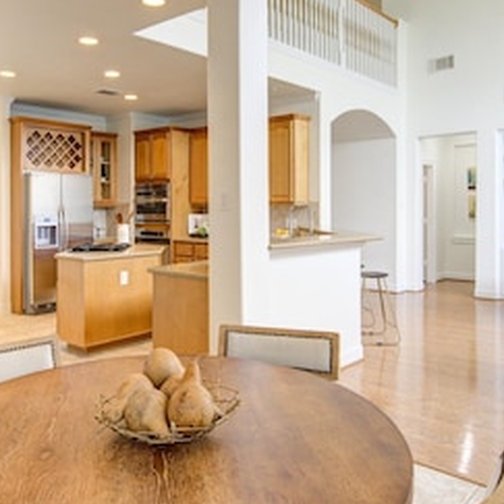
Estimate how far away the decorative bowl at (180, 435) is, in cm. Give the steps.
Opposite edges: (94, 416), (238, 406)
True size ≈ 31.9 cm
Size in the image = √((238 − 94)² + (416 − 406)²) = 144 px
Focal length ≈ 530 px
Distance from the camera = focal length × true size ÷ size in the image = 530 × 31.9 ÷ 144 = 117.4 cm
